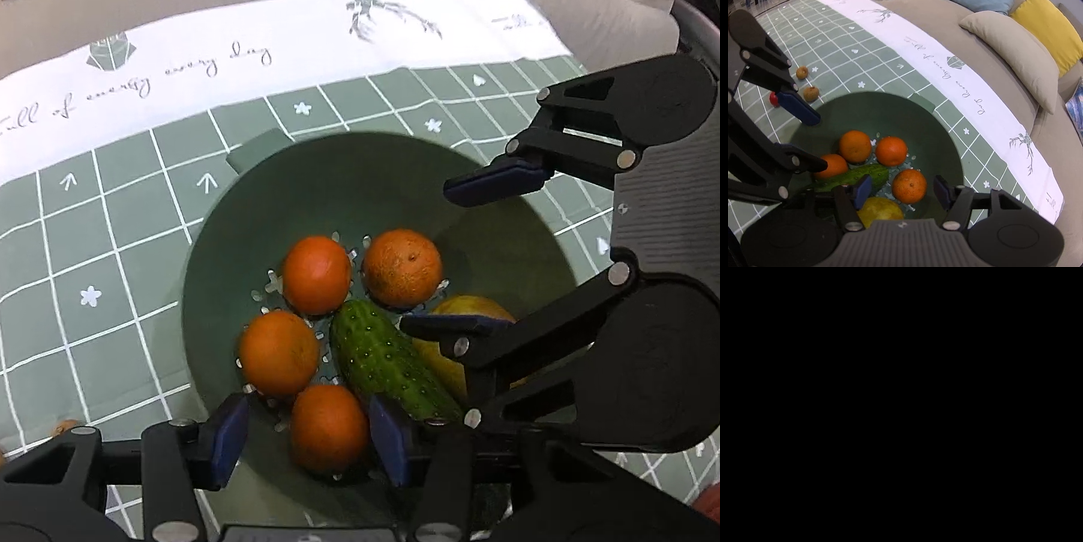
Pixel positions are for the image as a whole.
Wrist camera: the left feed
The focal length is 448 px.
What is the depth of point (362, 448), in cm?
20.6
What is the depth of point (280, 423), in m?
0.229
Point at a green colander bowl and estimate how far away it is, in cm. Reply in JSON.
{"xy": [504, 231], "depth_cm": 23.6}
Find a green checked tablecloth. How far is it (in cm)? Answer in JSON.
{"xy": [6, 267], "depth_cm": 25.5}
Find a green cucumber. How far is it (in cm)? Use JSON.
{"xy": [384, 360], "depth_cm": 20.2}
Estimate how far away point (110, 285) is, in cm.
25.9
